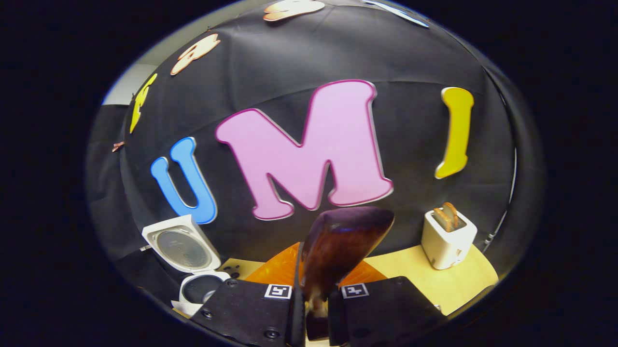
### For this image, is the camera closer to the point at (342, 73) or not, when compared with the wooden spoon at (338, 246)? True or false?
false

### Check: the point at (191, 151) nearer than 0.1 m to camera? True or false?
false

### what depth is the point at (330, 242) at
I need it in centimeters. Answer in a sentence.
Measured from the camera, the point at (330, 242) is 5.9 cm away.

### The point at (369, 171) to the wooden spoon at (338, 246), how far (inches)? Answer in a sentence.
The real-world distance between the point at (369, 171) and the wooden spoon at (338, 246) is approximately 11.0 in.

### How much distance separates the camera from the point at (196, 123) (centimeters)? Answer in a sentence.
The distance between the lens and the point at (196, 123) is 28.6 cm.

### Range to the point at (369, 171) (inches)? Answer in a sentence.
The point at (369, 171) is at a depth of 12.2 in.

